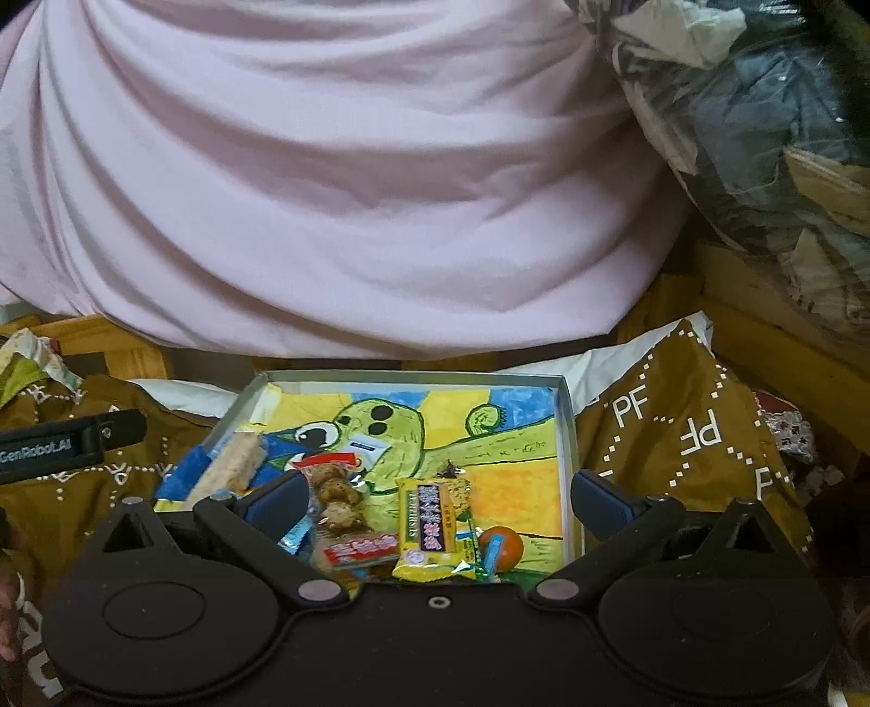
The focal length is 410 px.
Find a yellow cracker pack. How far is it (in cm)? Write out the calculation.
Location: (436, 523)
Edge pixels: (399, 530), (475, 529)
Span in the image = √((475 − 399)² + (530 − 529)²) = 76 px
True span ≈ 5.0 cm
Distance from the camera = focal length × true span ÷ span in the image = 410 × 5.0 ÷ 76 = 27.0 cm
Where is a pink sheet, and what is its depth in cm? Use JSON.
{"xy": [267, 178], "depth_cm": 40.3}
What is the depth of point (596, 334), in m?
0.45
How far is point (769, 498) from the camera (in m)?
0.21
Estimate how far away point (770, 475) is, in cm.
21.8
